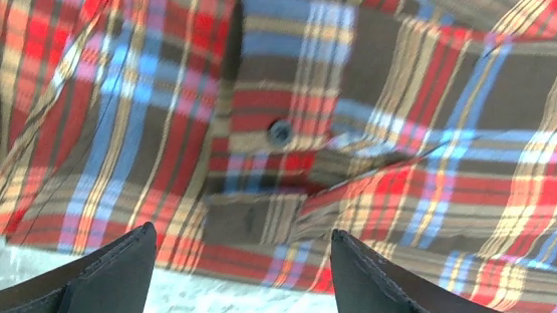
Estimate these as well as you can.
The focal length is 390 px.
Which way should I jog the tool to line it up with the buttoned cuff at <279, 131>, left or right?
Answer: Right
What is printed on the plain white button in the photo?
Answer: The button is dark, not white.
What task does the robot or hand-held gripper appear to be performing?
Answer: It appears to be handling or arranging a plaid garment laid on a light surface.
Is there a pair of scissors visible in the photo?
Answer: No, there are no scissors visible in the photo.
